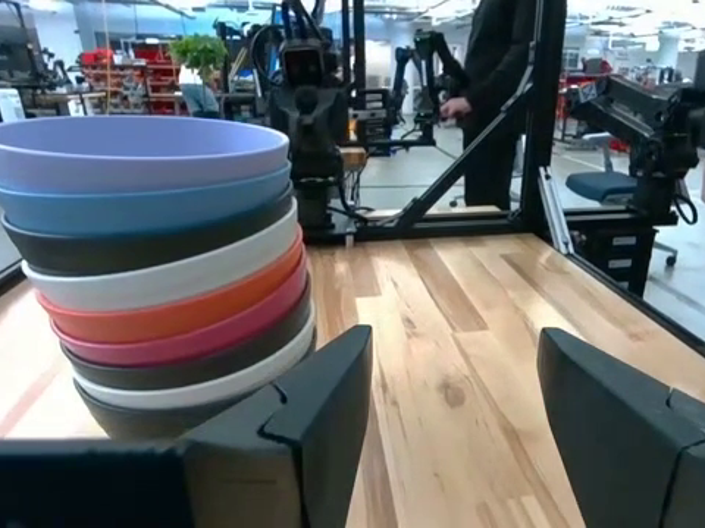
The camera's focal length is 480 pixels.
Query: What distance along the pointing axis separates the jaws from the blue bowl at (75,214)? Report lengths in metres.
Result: 0.102
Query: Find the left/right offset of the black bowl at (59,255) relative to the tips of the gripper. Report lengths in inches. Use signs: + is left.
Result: 6.8
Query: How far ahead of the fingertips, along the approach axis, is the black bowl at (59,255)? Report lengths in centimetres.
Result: 10.3
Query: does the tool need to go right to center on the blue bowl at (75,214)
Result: No
